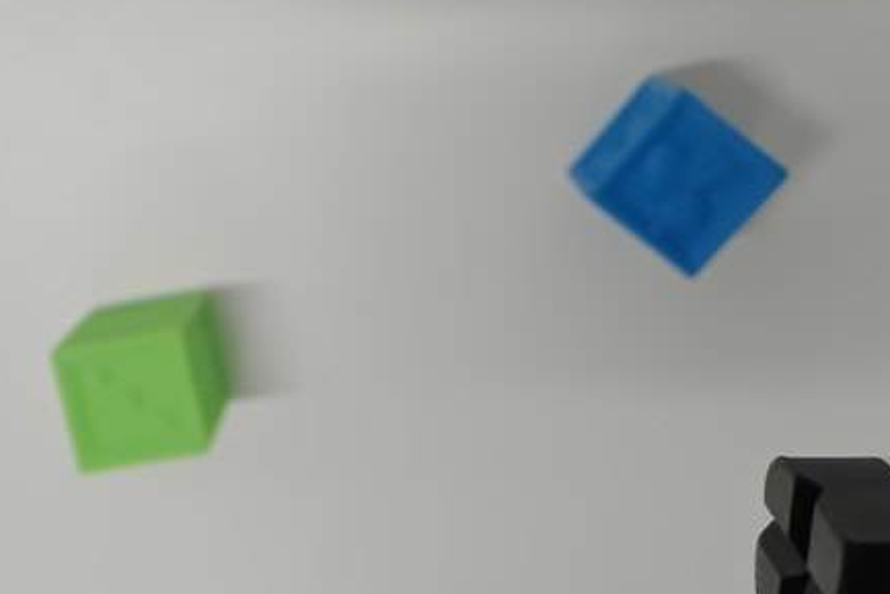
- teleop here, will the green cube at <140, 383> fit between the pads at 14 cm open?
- Yes.
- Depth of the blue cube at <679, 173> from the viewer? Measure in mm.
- Around 399 mm.
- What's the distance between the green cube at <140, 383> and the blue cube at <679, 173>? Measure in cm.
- Around 23 cm.
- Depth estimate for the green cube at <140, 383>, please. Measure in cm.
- Around 42 cm.
